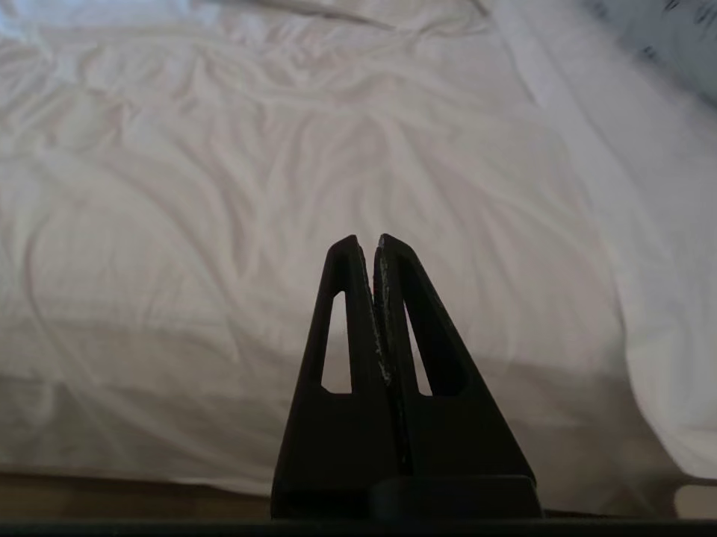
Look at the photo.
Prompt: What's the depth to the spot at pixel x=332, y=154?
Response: approx. 46.0 centimetres

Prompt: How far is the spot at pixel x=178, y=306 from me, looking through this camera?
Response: approx. 34.7 centimetres

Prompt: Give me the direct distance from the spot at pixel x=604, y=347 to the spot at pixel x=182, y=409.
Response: approx. 32.5 centimetres

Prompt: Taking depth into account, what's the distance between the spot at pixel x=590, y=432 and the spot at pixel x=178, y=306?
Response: approx. 33.0 centimetres

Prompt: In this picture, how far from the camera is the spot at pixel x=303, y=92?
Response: approx. 55.2 centimetres

